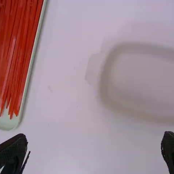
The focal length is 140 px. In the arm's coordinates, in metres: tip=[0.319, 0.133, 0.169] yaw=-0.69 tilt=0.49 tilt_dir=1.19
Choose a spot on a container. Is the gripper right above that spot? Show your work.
Container: at (151, 81)
Spot straight below the gripper: (111, 106)
Gap right in the image ≈ 0.080 m
Gap up in the image ≈ 0.051 m
Image right, in the arm's axes = (cos(yaw), sin(yaw)) = (cos(-0.69), sin(-0.69)) = (0.771, -0.637)
Image up, in the arm's axes = (-sin(yaw), cos(yaw)) = (0.637, 0.771)
Move = gap right × image right + gap up × image up = 0.080 × (0.771, -0.637) + 0.051 × (0.637, 0.771) = (0.094, -0.012) m
Target = tip + move = (0.319, 0.133) + (0.094, -0.012) = (0.413, 0.121) m
Distance to move = √(0.094² + (-0.012)²) = 0.095 m
Lined up (within 0.02 m)? 0.095 ≥ 0.02, so no
